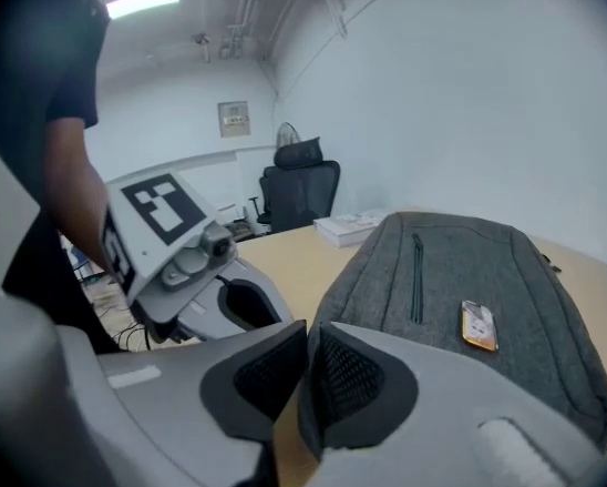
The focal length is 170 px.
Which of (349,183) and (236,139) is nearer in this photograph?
(349,183)

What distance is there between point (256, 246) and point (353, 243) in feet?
0.92

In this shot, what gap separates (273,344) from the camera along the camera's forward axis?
7.7 cm

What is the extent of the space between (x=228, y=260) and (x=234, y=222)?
240.9 cm

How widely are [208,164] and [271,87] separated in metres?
1.54

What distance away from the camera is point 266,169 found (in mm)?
2366

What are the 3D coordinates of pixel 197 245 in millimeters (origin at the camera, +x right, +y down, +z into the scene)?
(-85, 2, 123)

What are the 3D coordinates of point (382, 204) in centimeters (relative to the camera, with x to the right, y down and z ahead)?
(50.7, -25.0, 99.0)

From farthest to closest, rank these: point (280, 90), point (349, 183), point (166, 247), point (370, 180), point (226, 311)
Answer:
point (280, 90), point (349, 183), point (370, 180), point (226, 311), point (166, 247)

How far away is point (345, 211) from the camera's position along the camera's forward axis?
54.15 inches

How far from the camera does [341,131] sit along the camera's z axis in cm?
111.8

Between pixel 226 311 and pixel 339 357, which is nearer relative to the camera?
pixel 339 357

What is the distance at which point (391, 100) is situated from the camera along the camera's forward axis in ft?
2.20

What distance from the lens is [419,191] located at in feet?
2.40

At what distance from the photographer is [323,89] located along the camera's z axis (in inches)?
43.77

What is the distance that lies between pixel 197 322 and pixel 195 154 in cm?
265.8

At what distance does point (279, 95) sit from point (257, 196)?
1.52 m

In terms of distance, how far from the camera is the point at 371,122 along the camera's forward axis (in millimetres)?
853

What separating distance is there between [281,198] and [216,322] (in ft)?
3.27

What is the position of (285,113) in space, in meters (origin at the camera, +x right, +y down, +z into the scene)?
(-0.261, -1.716, 1.884)

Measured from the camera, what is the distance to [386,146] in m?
0.83

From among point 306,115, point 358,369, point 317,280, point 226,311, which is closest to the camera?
point 358,369

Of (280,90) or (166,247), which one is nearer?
(166,247)
